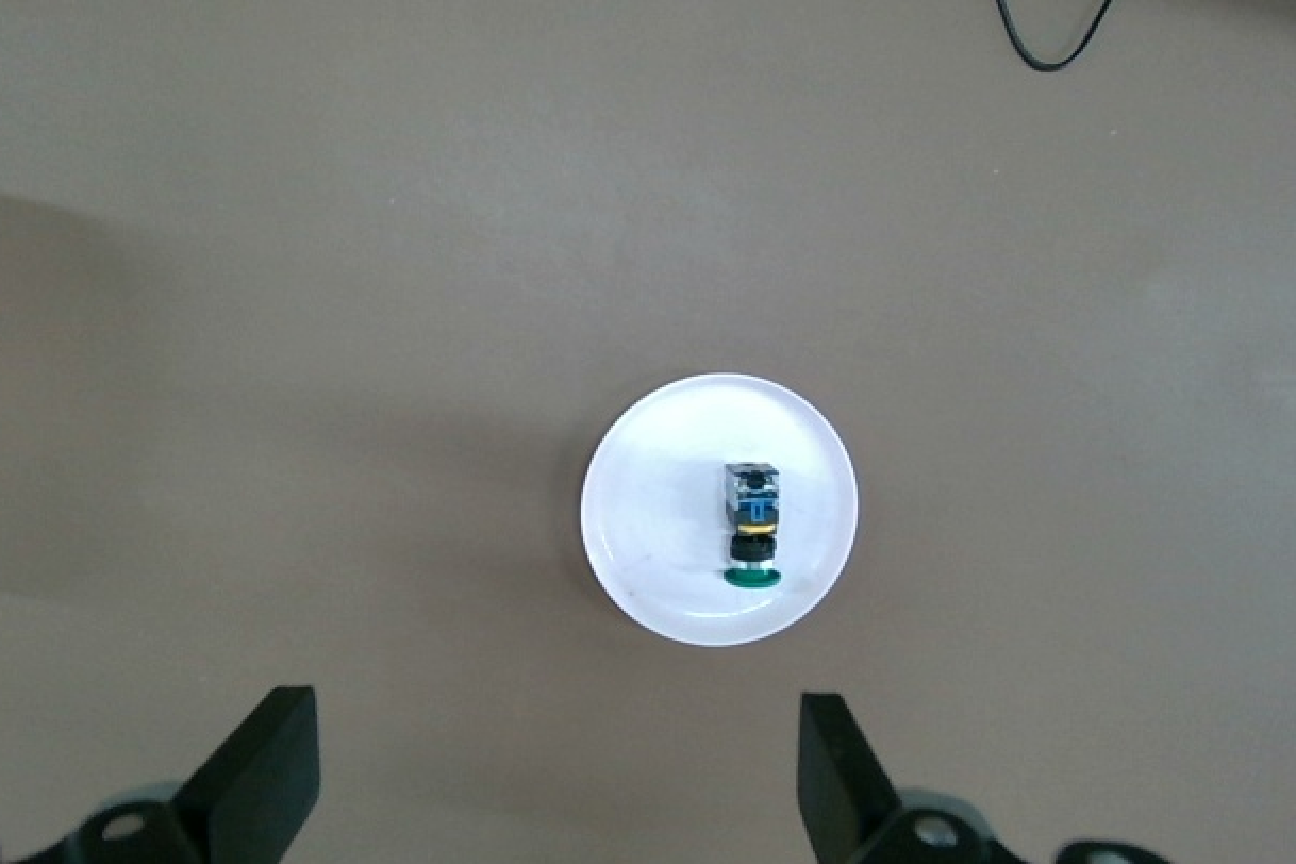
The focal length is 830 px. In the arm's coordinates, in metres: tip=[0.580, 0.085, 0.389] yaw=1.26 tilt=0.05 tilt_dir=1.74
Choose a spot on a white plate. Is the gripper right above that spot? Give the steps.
White plate: pixel (654, 526)
Spot straight below the gripper: (574, 447)
Error right in the picture ~ 0.052 m
Error up in the picture ~ -0.055 m
Picture right, in the arm's axes = (cos(yaw), sin(yaw)) = (cos(1.26), sin(1.26)) = (0.306, 0.952)
Picture up, in the arm's axes = (-sin(yaw), cos(yaw)) = (-0.952, 0.306)
Move = error right * picture right + error up * picture up = 0.052 * (0.306, 0.952) + (-0.055) * (-0.952, 0.306) = (0.068, 0.033) m
Goal = tip + move = (0.580, 0.085) + (0.068, 0.033) = (0.648, 0.118) m
Length of the move = sqrt(0.068**2 + 0.033**2) = 0.076 m
Lined up (within 0.02 m)? 0.076 >= 0.02, so no
